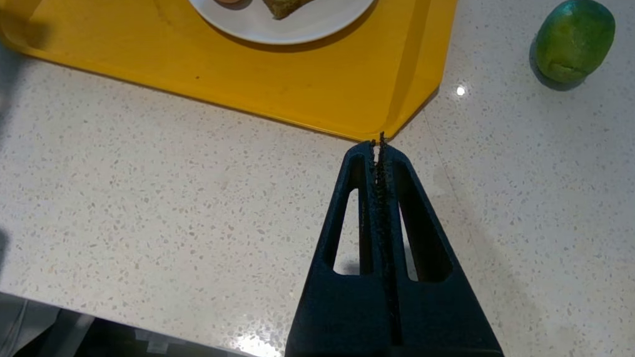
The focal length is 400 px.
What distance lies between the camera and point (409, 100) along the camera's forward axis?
0.34m

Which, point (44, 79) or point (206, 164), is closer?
point (206, 164)

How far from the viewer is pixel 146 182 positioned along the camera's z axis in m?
0.34

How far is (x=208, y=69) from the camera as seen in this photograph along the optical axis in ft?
1.25

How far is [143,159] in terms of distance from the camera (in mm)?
352

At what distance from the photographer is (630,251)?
1.080 feet

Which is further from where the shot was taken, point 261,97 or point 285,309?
point 261,97

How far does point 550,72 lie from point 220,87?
0.30 m

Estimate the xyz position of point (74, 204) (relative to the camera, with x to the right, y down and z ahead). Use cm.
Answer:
(-20.0, 2.1, 33.8)

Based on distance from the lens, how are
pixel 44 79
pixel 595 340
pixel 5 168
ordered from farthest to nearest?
1. pixel 44 79
2. pixel 5 168
3. pixel 595 340

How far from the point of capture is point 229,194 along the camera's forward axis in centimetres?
34.2

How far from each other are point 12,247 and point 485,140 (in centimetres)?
40.5

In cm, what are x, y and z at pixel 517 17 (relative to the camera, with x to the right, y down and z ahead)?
(20.3, -16.4, 39.6)

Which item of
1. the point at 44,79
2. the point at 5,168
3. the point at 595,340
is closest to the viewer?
the point at 595,340

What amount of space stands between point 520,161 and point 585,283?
0.375 ft

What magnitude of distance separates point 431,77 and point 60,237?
0.33m

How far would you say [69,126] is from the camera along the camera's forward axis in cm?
36.1

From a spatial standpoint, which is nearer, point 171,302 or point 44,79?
point 171,302

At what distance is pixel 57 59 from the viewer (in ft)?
1.22

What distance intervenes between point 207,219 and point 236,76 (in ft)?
0.45

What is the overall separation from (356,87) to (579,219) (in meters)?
0.23

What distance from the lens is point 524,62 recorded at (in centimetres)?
38.2

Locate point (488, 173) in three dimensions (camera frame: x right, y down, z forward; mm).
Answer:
(152, -4, 349)
